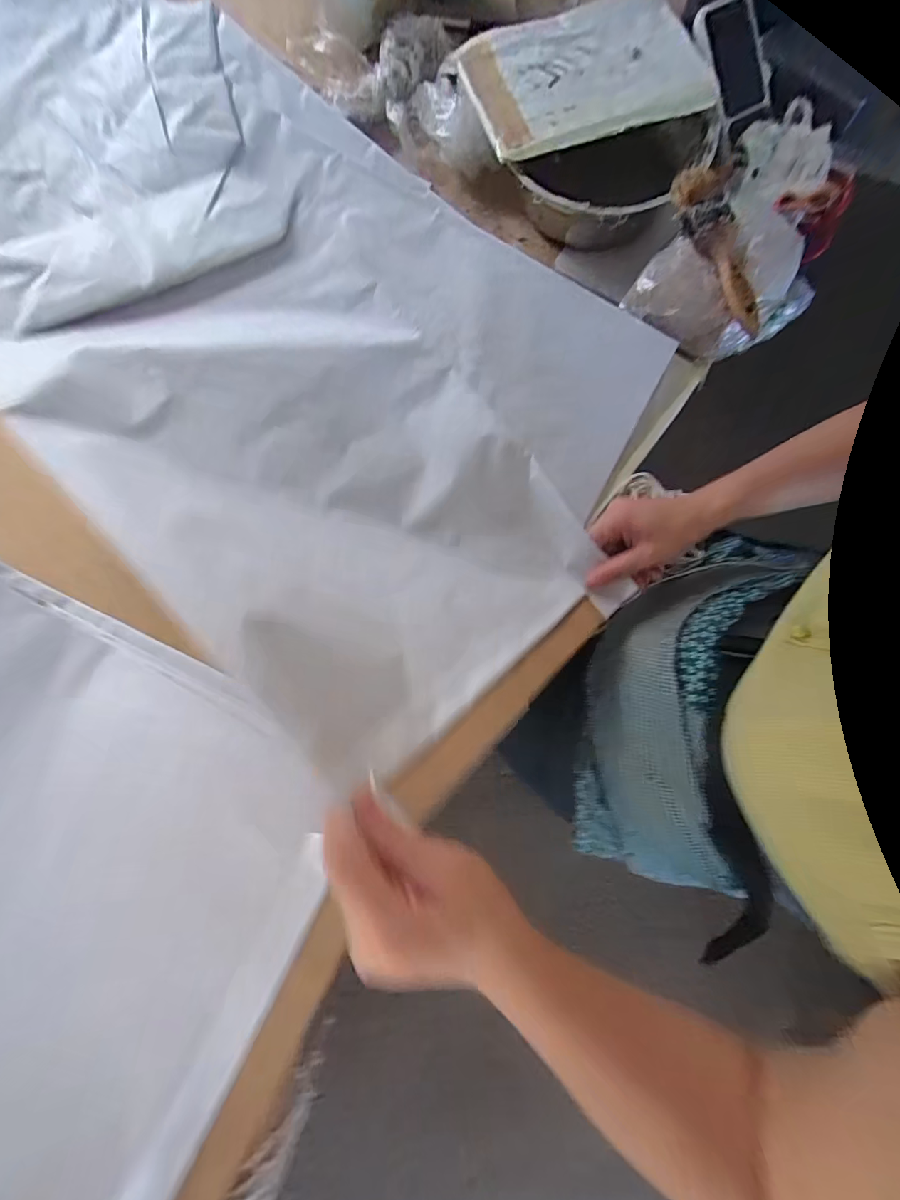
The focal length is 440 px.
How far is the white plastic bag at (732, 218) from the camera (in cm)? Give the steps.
Edges: (805, 100), (691, 357)
True size: about 31.9 cm
Size in the image = sqrt((805 - 691)^2 + (357 - 100)^2) = 281 px
Depth = focal length * true size / size in the image = 440 * 31.9 / 281 = 50.0 cm
